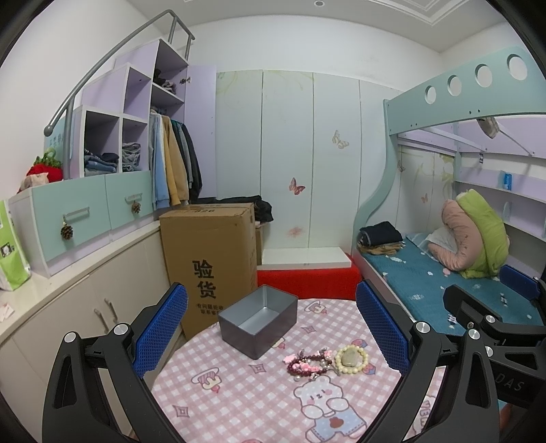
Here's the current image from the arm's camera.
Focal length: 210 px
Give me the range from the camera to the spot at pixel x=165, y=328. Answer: 7.9 centimetres
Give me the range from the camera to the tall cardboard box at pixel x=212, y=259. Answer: 97.5 centimetres
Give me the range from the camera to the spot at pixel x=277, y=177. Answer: 157.3 centimetres
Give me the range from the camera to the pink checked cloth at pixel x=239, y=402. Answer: 23.3 centimetres
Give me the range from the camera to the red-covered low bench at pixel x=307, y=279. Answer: 138.6 centimetres
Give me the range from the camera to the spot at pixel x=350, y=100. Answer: 138.3 centimetres
